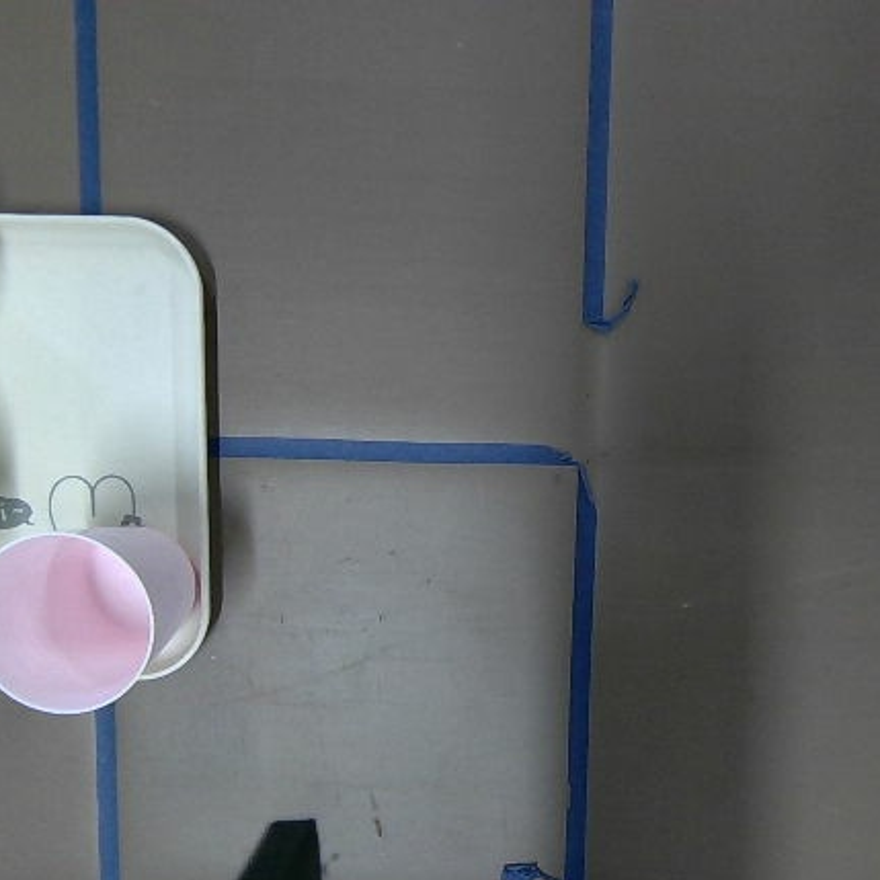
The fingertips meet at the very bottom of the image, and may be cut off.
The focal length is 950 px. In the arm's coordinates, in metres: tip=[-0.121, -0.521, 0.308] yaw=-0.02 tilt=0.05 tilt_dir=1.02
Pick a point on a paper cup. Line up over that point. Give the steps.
Paper cup: pixel (72, 610)
Where the gripper would land: (560, 565)
Error right in the picture ≈ -0.232 m
Error up in the picture ≈ -0.012 m
Picture right, in the arm's axes = (cos(yaw), sin(yaw)) = (cos(-0.02), sin(-0.02)) = (1.000, -0.020)
Picture up, in the arm's axes = (-sin(yaw), cos(yaw)) = (0.020, 1.000)
Move = error right × picture right + error up × picture up = -0.232 × (1.000, -0.020) + (-0.012) × (0.020, 1.000) = (-0.232, -0.007) m
Goal = tip + move = (-0.121, -0.521) + (-0.232, -0.007) = (-0.353, -0.528) m
Length of the move = √((-0.232)² + (-0.007)²) = 0.232 m
Lined up before the move (within 0.02 m)? 0.232 ≥ 0.02, so no
